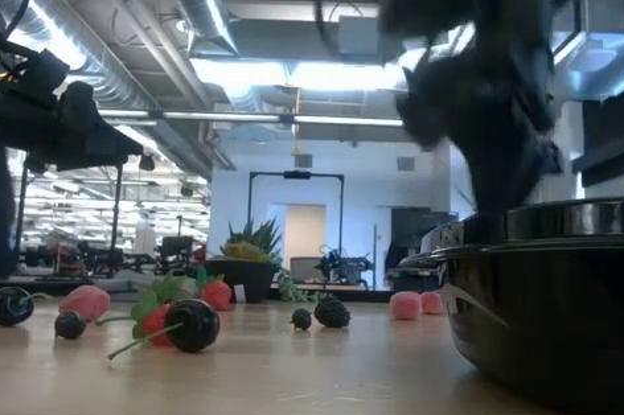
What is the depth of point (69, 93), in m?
0.415
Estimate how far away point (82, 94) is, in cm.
42.0
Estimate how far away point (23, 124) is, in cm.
44.0
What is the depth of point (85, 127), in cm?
41.9
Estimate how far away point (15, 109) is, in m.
0.434
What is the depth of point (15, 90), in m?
0.440
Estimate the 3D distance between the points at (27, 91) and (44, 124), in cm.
3.5
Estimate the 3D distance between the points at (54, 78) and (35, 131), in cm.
6.4
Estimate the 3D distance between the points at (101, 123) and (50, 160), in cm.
9.6
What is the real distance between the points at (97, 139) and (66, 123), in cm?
7.2
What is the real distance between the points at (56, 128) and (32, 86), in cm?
7.8
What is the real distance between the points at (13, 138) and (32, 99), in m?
0.046
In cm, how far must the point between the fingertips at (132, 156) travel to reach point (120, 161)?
2.3
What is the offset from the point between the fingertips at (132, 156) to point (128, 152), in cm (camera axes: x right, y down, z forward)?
1.1, 0.2, -3.4
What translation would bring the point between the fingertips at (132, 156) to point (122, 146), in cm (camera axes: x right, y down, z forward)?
0.7, -0.5, -4.1
